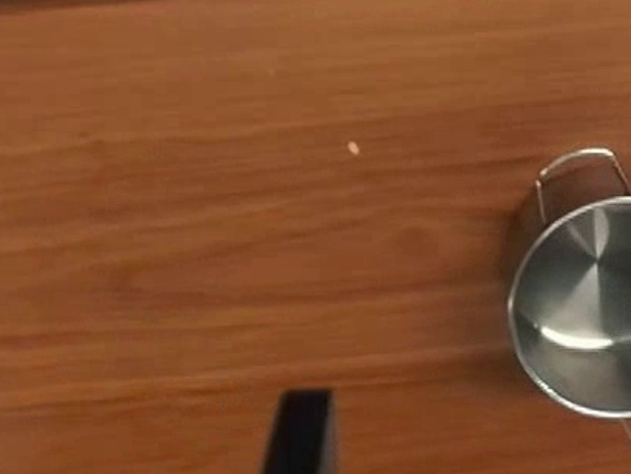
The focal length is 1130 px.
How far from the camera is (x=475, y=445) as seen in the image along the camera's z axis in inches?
21.78

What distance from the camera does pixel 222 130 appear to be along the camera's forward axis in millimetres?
516

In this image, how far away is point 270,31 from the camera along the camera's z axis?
502mm

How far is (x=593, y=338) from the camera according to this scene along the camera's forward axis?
1.730 feet

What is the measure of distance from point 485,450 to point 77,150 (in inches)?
9.42

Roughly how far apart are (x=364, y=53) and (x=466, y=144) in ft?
0.199

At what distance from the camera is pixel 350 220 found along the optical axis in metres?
0.524

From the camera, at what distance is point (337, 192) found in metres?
0.520

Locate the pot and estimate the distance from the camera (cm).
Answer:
(624, 312), 52.5 cm

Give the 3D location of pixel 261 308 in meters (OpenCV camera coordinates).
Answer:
(-0.025, 0.034, 0.540)

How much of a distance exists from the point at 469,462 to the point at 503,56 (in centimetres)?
20.1

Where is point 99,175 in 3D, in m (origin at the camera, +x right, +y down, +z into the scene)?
(-0.095, -0.027, 0.526)

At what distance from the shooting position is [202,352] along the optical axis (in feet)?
1.800

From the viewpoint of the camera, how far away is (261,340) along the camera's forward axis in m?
0.544

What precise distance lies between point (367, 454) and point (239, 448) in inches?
2.48

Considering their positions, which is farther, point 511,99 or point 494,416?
point 494,416

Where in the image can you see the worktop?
(204, 213)

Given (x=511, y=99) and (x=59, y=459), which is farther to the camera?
(x=59, y=459)
